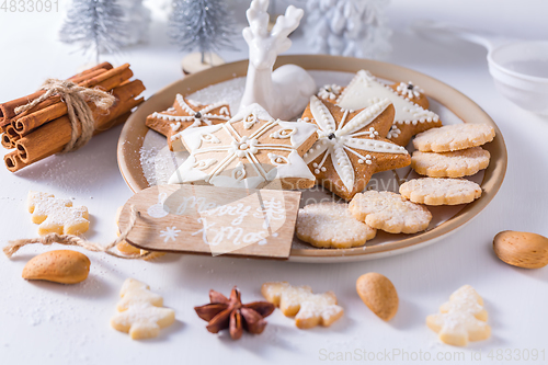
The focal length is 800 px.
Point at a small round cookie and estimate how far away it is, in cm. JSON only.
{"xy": [454, 137], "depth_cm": 46.6}
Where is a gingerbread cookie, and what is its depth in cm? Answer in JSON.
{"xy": [248, 152], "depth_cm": 44.9}
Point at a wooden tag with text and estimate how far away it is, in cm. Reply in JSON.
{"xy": [213, 219], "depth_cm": 41.0}
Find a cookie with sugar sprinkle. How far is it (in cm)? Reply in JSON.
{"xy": [389, 212], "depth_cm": 42.0}
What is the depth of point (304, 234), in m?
0.413
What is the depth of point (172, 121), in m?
0.497
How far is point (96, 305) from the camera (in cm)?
39.4
